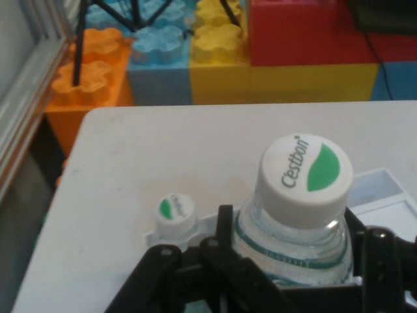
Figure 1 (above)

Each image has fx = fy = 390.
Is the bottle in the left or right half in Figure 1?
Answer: right
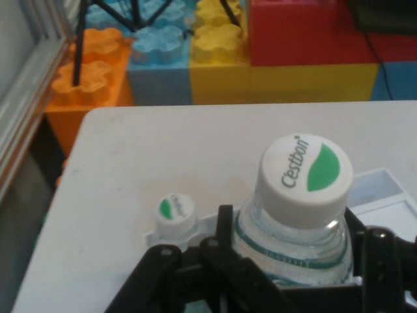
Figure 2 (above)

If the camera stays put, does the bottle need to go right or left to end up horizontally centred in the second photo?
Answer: left
